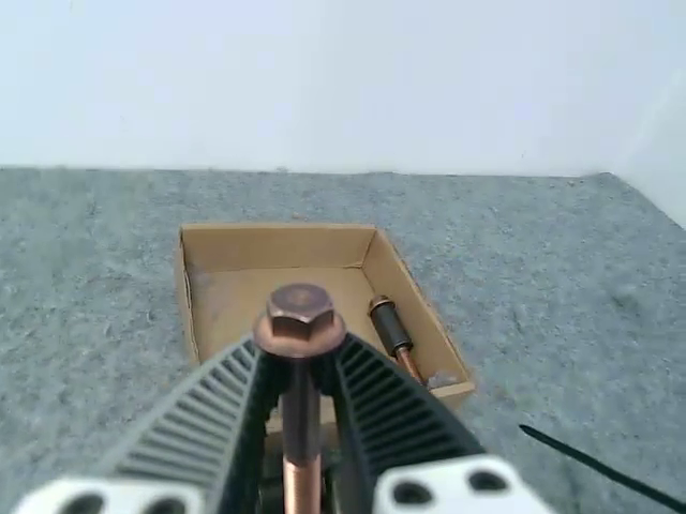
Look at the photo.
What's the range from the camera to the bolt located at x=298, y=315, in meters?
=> 0.095
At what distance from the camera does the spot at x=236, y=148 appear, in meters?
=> 0.462
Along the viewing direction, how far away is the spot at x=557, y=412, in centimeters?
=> 31.8
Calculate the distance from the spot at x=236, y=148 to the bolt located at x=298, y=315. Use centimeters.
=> 39.7
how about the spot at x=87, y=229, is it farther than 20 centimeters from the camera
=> yes
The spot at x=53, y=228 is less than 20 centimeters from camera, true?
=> no
